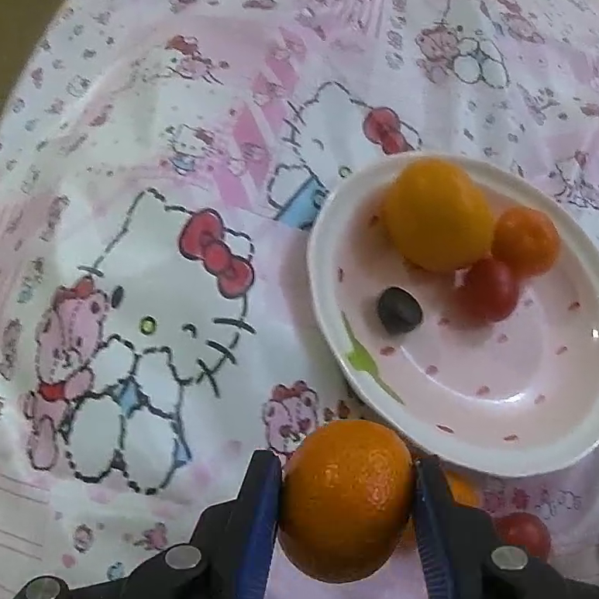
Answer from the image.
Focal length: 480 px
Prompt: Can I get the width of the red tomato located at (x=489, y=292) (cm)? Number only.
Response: 3.3

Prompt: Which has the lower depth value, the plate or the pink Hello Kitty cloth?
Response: plate

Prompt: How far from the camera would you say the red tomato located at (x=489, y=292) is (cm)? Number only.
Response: 24.8

